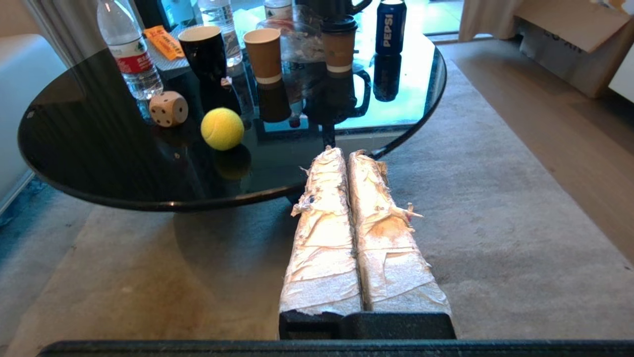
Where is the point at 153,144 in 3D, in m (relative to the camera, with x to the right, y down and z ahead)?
(-0.290, -0.067, 0.565)

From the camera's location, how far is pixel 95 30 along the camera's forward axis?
158.8cm

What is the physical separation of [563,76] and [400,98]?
1344 millimetres

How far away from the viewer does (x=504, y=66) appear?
1.61 meters

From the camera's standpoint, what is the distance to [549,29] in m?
1.40

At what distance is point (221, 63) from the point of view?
0.71 m

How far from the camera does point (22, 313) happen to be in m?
0.83

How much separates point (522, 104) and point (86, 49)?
2.08 meters

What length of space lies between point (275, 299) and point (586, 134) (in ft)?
4.18

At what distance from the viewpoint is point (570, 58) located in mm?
1422

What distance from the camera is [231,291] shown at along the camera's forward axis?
2.717ft

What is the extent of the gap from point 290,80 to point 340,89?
4.72 inches

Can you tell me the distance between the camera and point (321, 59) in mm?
752

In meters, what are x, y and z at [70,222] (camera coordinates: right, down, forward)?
(-0.809, 0.133, 1.046)

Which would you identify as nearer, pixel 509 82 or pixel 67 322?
pixel 67 322

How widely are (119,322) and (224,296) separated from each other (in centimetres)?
26.1

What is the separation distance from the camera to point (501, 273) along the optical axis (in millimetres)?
808

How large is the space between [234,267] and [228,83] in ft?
1.58

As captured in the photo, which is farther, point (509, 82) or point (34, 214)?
point (509, 82)

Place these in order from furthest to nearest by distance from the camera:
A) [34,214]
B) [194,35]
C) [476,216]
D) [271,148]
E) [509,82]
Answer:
[509,82]
[34,214]
[476,216]
[194,35]
[271,148]

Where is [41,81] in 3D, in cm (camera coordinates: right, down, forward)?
(-91.4, -33.6, 105.8)

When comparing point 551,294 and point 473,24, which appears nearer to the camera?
point 551,294

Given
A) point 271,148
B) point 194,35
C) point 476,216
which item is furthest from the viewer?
point 476,216
